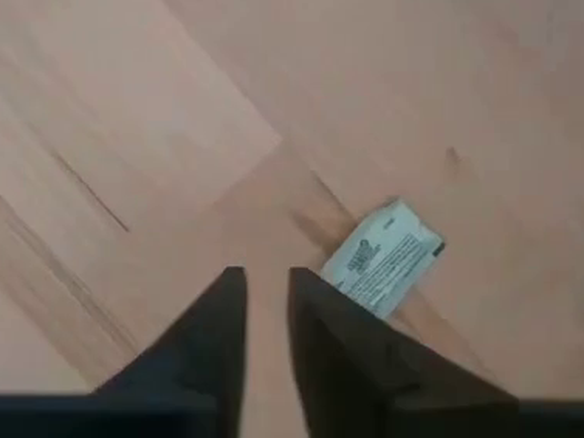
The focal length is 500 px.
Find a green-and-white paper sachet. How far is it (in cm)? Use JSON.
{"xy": [381, 257], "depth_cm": 19.3}
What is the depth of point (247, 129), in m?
0.194
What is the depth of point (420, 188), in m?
0.195
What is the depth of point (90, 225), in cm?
19.7
